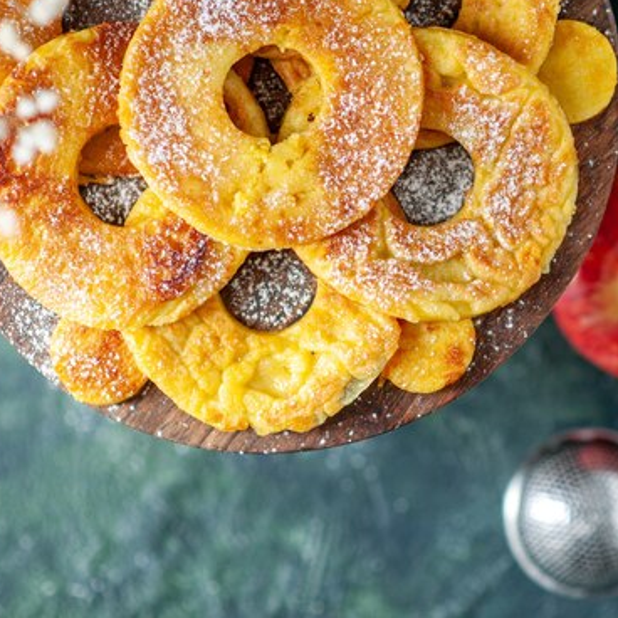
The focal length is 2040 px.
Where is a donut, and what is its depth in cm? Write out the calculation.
Position in the image: (66, 222)
Edges: (26, 64), (143, 323)
Apparent size = sqrt((143 - 26)^2 + (323 - 64)^2) = 284 px
Actual size: about 7.7 cm
Depth = focal length * actual size / apparent size = 2040 * 7.7 / 284 = 55.3 cm
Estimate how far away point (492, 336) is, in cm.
58.0
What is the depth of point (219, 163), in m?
0.542
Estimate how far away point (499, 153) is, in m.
0.554
